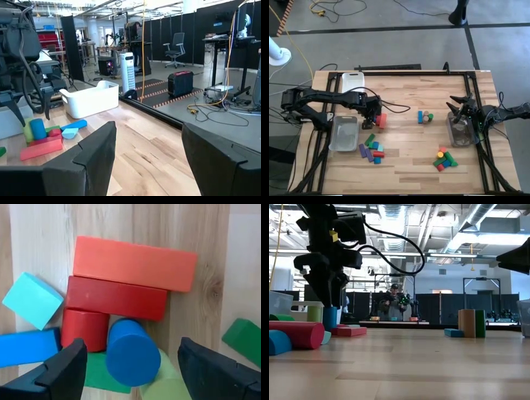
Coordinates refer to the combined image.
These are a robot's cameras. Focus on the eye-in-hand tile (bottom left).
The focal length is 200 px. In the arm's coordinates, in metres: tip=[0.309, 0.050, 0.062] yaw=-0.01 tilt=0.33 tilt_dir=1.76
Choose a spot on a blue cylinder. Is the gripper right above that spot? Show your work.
Blue cylinder: pixel (129, 352)
Where the gripper would land: (131, 348)
Offset right in the image ≈ -0.001 m
Offset up in the image ≈ -0.001 m
Image right, in the arm's axes = (cos(yaw), sin(yaw)) = (cos(-0.01), sin(-0.01)) = (1.000, -0.010)
Image up, in the arm's axes = (-sin(yaw), cos(yaw)) = (0.010, 1.000)
Move = offset right × image right + offset up × image up = -0.001 × (1.000, -0.010) + (-0.001) × (0.010, 1.000) = (-0.001, -0.001) m
Goal = tip + move = (0.309, 0.050) + (-0.001, -0.001) = (0.308, 0.049) m
Length of the move = √((-0.001)² + (-0.001)²) = 0.001 m
Lined up (within 0.02 m)? 0.001 < 0.02, so yes
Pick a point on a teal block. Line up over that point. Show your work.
Teal block: pixel (32, 300)
Where the gripper would land: (131, 348)
Offset right in the image ≈ -0.073 m
Offset up in the image ≈ 0.029 m
Image right, in the arm's axes = (cos(yaw), sin(yaw)) = (cos(-0.01), sin(-0.01)) = (1.000, -0.010)
Image up, in the arm's axes = (-sin(yaw), cos(yaw)) = (0.010, 1.000)
Move = offset right × image right + offset up × image up = -0.073 × (1.000, -0.010) + 0.029 × (0.010, 1.000) = (-0.073, 0.030) m
Goal = tip + move = (0.309, 0.050) + (-0.073, 0.030) = (0.236, 0.080) m
Length of the move = √((-0.073)² + 0.030²) = 0.079 m
Already lined up (within 0.02 m)? 0.079 ≥ 0.02, so no
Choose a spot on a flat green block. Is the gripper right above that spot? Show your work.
Flat green block: pixel (99, 376)
Where the gripper would land: (131, 348)
Offset right in the image ≈ -0.025 m
Offset up in the image ≈ -0.030 m
Image right, in the arm's axes = (cos(yaw), sin(yaw)) = (cos(-0.01), sin(-0.01)) = (1.000, -0.010)
Image up, in the arm's axes = (-sin(yaw), cos(yaw)) = (0.010, 1.000)
Move = offset right × image right + offset up × image up = -0.025 × (1.000, -0.010) + (-0.030) × (0.010, 1.000) = (-0.025, -0.030) m
Goal = tip + move = (0.309, 0.050) + (-0.025, -0.030) = (0.284, 0.020) m
Length of the move = √((-0.025)² + (-0.030)²) = 0.039 m
Lined up (within 0.02 m)? 0.039 ≥ 0.02, so no
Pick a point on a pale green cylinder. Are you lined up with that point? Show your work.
Pale green cylinder: pixel (169, 397)
Where the gripper would land: (131, 348)
Offset right in the image ≈ 0.021 m
Offset up in the image ≈ -0.028 m
Image right, in the arm's axes = (cos(yaw), sin(yaw)) = (cos(-0.01), sin(-0.01)) = (1.000, -0.010)
Image up, in the arm's axes = (-sin(yaw), cos(yaw)) = (0.010, 1.000)
Move = offset right × image right + offset up × image up = 0.021 × (1.000, -0.010) + (-0.028) × (0.010, 1.000) = (0.021, -0.028) m
Goal = tip + move = (0.309, 0.050) + (0.021, -0.028) = (0.330, 0.022) m
Length of the move = √(0.021² + (-0.028)²) = 0.035 m
Lined up (within 0.02 m)? 0.035 ≥ 0.02, so no
